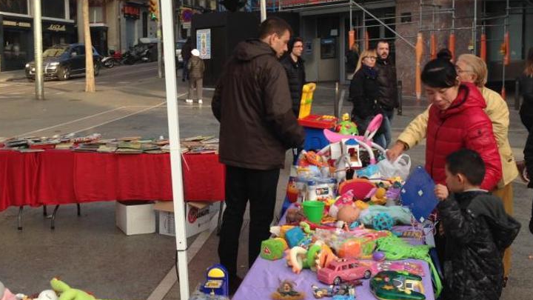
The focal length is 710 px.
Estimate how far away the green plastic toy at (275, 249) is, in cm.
390.8
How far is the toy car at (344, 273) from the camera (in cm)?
354.3
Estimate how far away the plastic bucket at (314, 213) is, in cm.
451.2
